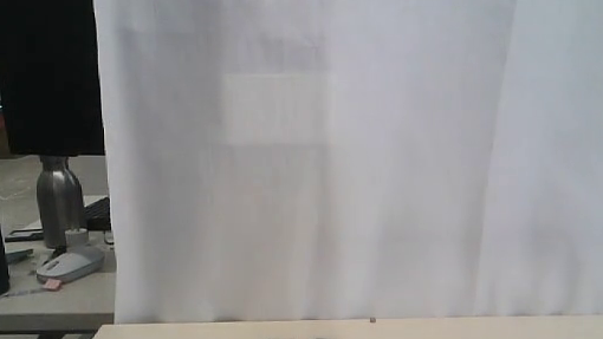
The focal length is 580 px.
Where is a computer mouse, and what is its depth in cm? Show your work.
Location: (82, 261)
Edge pixels: (38, 279), (102, 251)
Span in the image = √((102 − 38)² + (279 − 251)²) = 70 px
Physical span ≈ 12.3 cm
Distance = focal length × physical span ÷ span in the image = 580 × 12.3 ÷ 70 = 101.9 cm
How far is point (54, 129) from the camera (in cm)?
96.0
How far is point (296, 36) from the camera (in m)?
0.60
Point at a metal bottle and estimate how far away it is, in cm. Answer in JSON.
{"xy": [58, 188], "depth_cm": 109.8}
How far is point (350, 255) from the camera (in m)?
0.69
